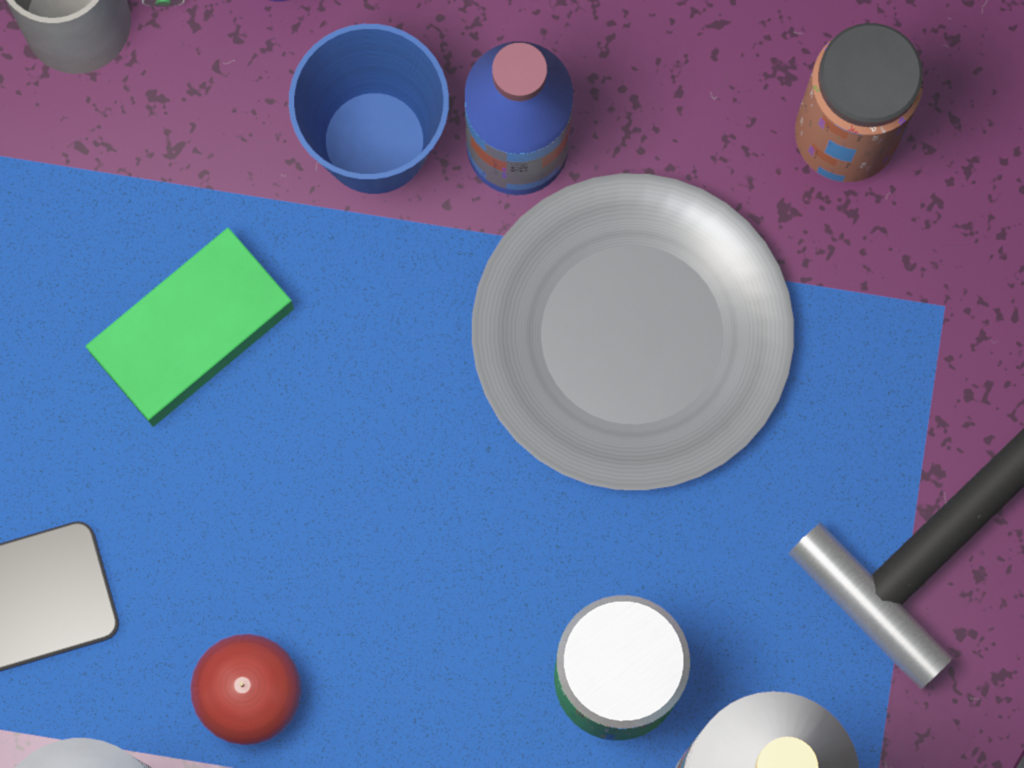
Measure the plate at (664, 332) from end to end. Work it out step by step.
Actual size ≈ 19.0 cm
Opposite edges: (472, 332), (793, 332)
Apparent size = 793 - 472 = 321 px
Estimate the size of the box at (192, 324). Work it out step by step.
Actual size ≈ 10.9 cm
Opposite edges: (119, 386), (261, 267)
Apparent size = √((261 - 119)² + (386 - 267)²) = 185 px
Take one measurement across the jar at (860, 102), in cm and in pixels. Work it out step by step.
Actual size ≈ 6.1 cm
Opposite edges: (808, 83), (909, 121)
Apparent size = √((909 - 808)² + (121 - 83)²) = 108 px
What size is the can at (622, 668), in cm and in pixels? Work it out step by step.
Actual size ≈ 7.3 cm
Opposite edges: (558, 647), (683, 688)
Apparent size = √((683 - 558)² + (688 - 647)²) = 132 px
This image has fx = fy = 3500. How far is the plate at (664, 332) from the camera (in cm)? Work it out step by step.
Distance from the camera = focal length · actual size / apparent size = 3500 · 19.0 / 321 = 207.2 cm
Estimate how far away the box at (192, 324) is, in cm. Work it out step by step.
Distance from the camera = focal length · actual size / apparent size = 3500 · 10.9 / 185 = 206.2 cm
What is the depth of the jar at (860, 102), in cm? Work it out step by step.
Distance from the camera = focal length · actual size / apparent size = 3500 · 6.1 / 108 = 197.7 cm
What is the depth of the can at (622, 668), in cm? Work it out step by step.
Distance from the camera = focal length · actual size / apparent size = 3500 · 7.3 / 132 = 193.6 cm
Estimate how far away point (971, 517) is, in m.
2.040
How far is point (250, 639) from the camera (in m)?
2.006
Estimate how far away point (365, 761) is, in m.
2.039
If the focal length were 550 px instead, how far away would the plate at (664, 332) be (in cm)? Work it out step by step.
Distance from the camera = focal length · actual size / apparent size = 550 · 19.0 / 321 = 32.6 cm
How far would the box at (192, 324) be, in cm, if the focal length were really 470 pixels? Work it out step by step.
Distance from the camera = focal length · actual size / apparent size = 470 · 10.9 / 185 = 27.7 cm
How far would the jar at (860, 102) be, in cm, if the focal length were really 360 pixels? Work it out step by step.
Distance from the camera = focal length · actual size / apparent size = 360 · 6.1 / 108 = 20.3 cm
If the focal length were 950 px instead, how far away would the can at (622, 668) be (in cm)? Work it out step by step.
Distance from the camera = focal length · actual size / apparent size = 950 · 7.3 / 132 = 52.5 cm
